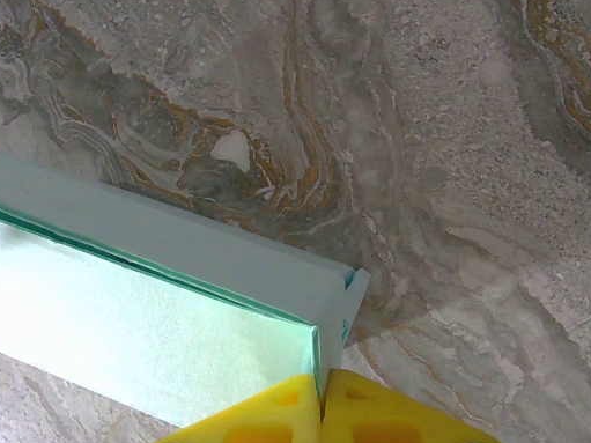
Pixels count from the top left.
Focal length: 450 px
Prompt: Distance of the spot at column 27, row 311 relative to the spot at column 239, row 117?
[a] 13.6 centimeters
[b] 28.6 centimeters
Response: a

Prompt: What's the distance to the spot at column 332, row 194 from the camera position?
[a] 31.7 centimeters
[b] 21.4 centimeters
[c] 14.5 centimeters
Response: b

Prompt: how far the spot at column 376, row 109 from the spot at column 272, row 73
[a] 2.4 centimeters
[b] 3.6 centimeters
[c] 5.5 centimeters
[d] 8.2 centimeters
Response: c

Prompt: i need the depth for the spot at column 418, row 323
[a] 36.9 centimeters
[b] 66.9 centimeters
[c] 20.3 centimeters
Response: c

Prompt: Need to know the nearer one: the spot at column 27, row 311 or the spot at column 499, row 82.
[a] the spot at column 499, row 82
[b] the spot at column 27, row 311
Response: b

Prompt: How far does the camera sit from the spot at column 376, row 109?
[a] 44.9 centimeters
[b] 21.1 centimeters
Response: b

